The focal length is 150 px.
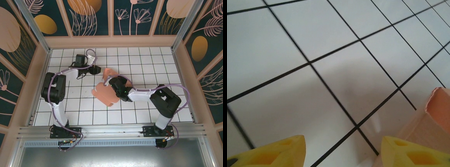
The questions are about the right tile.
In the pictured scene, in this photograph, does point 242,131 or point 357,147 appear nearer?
point 242,131

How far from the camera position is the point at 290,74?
0.596ft

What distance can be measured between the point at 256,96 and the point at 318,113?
68 mm

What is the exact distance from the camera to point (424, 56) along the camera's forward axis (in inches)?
11.78

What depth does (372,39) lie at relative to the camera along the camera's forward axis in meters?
0.263

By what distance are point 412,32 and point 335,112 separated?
0.253 meters

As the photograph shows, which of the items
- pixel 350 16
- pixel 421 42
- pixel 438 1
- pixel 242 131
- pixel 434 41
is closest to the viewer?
pixel 242 131

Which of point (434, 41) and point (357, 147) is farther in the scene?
point (434, 41)

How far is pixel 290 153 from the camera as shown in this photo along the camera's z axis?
0.070m

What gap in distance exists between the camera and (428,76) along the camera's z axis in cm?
27.7

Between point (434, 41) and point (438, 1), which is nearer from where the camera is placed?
point (434, 41)

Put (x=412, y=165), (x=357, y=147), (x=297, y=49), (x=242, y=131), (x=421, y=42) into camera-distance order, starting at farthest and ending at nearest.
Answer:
(x=421, y=42), (x=297, y=49), (x=357, y=147), (x=242, y=131), (x=412, y=165)

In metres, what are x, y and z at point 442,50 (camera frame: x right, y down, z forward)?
(0.232, -0.074, 0.335)

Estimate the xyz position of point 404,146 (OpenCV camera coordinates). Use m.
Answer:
(0.033, 0.032, 0.074)

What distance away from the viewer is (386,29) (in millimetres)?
290

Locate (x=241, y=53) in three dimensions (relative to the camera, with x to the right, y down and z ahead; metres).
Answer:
(-0.108, -0.033, 0.171)

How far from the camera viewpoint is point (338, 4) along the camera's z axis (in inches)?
10.57

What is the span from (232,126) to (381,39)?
24.9cm

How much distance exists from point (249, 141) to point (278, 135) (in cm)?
2.5

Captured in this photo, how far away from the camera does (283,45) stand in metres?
0.195

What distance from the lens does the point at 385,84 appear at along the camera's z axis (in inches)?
9.01

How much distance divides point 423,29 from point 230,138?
39.3 cm

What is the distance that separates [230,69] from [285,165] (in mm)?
141
